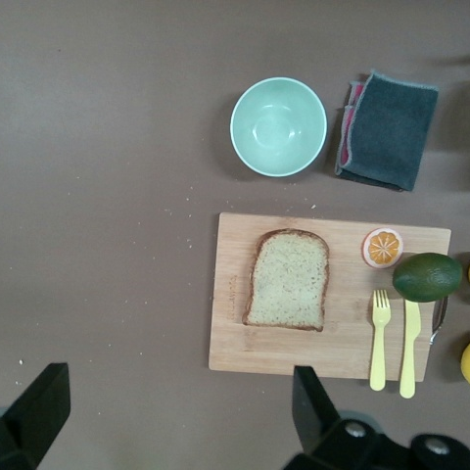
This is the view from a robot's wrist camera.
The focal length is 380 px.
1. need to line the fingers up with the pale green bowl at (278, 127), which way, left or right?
right
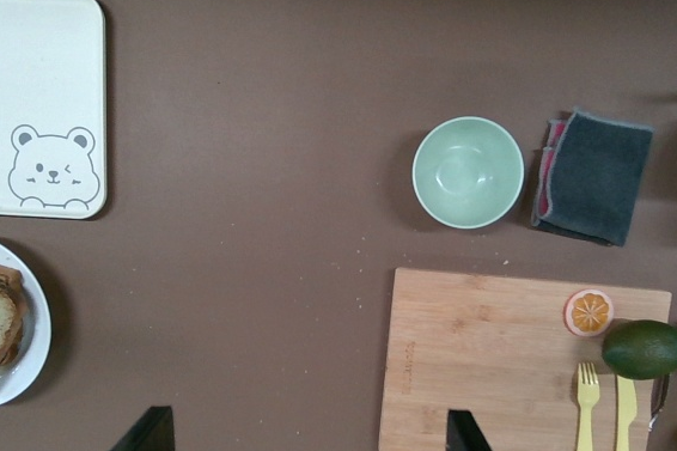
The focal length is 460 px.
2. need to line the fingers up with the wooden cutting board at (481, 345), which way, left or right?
right
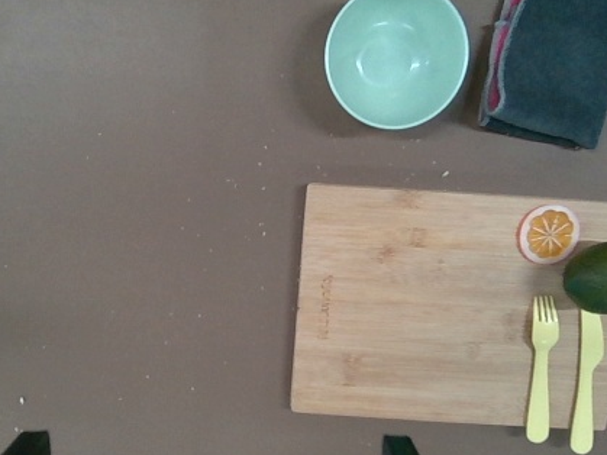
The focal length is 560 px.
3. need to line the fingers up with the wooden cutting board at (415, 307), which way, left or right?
right
